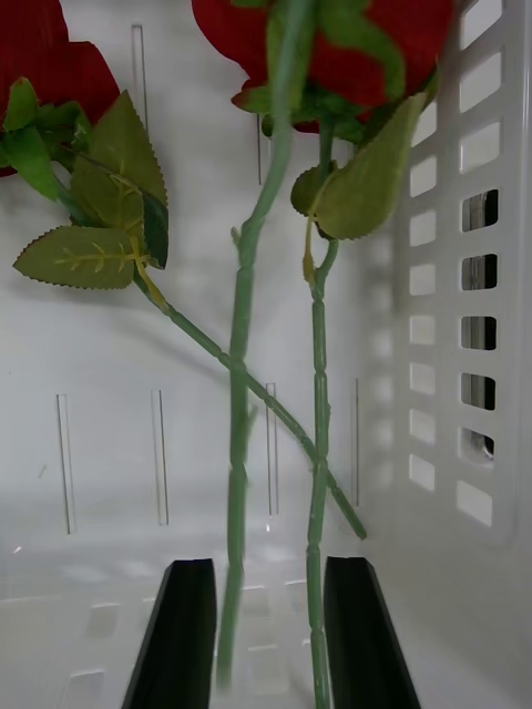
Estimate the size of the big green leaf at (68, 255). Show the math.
Real size ~ 4.6 cm
Opposite edges: (22, 252), (134, 261)
Size in pixels = sqrt((134 - 22)**2 + (261 - 252)**2) = 112 px
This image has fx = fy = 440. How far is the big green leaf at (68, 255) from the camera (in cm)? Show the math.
Depth = focal length * real size / size in pixels = 440 * 4.6 / 112 = 18.1 cm
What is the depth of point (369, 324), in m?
0.239
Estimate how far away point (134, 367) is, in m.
0.223
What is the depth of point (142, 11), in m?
0.208
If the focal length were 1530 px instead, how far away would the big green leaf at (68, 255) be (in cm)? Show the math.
Depth = focal length * real size / size in pixels = 1530 * 4.6 / 112 = 62.8 cm
